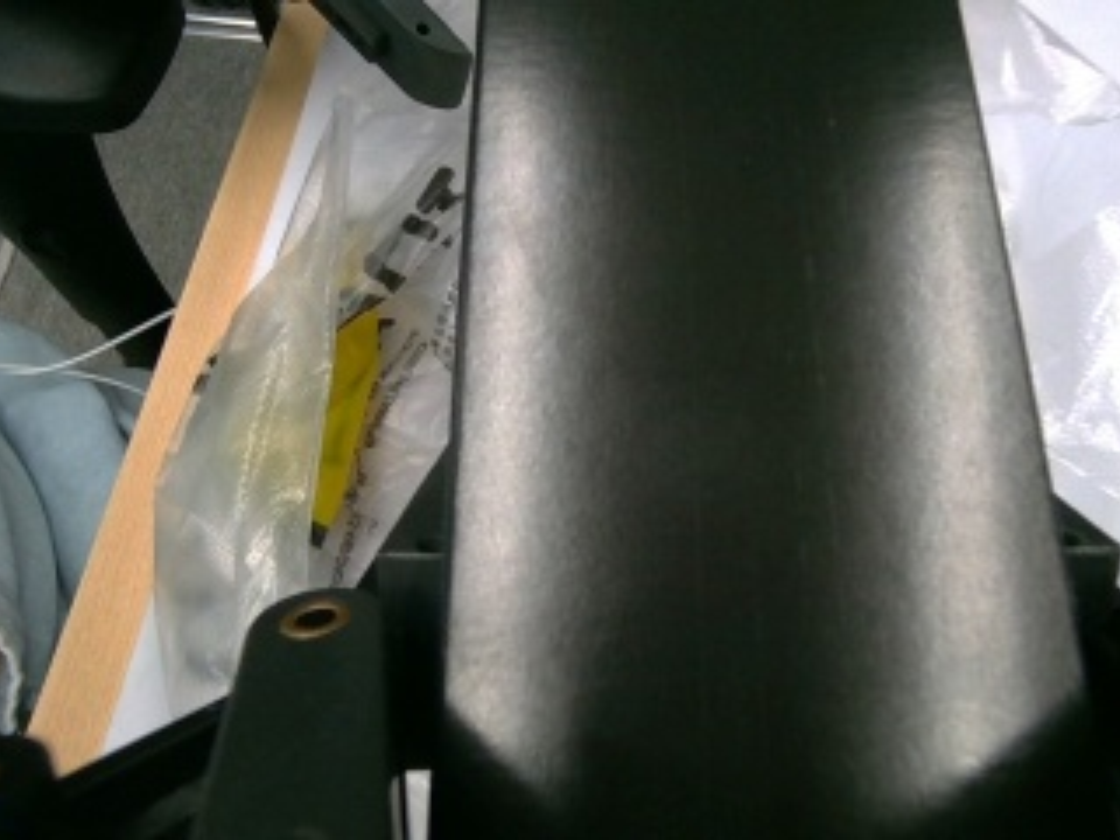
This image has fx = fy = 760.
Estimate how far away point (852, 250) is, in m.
0.08
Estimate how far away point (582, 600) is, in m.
0.07
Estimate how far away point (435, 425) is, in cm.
24.0
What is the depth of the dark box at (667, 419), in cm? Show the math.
Real size ≈ 5.4 cm
Edges: (460, 419), (1034, 419)
Size in pixels = 1034 − 460 = 574 px
Distance = focal length × real size / size in pixels = 760 × 5.4 / 574 = 7.1 cm
